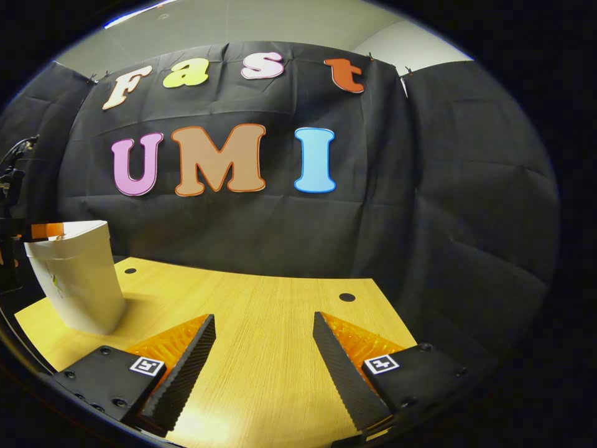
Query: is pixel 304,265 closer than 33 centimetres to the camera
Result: Nope
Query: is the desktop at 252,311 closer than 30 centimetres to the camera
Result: Nope
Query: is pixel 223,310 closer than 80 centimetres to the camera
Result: Yep
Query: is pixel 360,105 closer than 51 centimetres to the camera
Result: Nope
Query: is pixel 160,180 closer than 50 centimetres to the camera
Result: Nope
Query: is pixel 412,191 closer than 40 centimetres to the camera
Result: Nope
